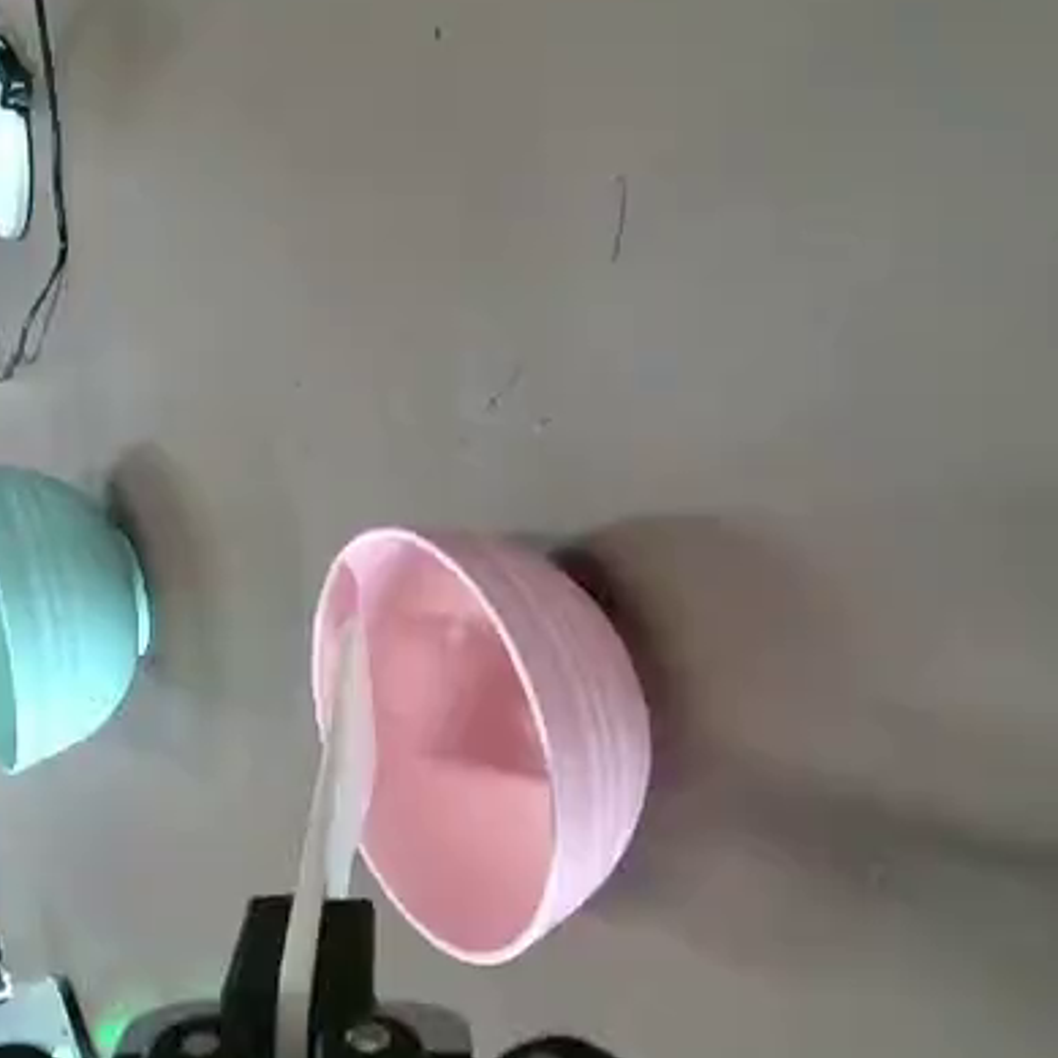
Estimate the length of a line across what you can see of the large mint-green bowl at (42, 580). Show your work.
Actual size ≈ 16.8 cm
Opposite edges: (46, 477), (46, 757)
Apparent size = 757 − 477 = 280 px
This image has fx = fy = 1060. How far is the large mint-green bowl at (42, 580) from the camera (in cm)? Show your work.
Depth = focal length × actual size / apparent size = 1060 × 16.8 / 280 = 63.6 cm
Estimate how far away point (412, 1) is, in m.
0.33
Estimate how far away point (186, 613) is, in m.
0.62
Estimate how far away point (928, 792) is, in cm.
21.8
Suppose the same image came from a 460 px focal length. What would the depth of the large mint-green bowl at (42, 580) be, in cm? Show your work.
Depth = focal length × actual size / apparent size = 460 × 16.8 / 280 = 27.6 cm
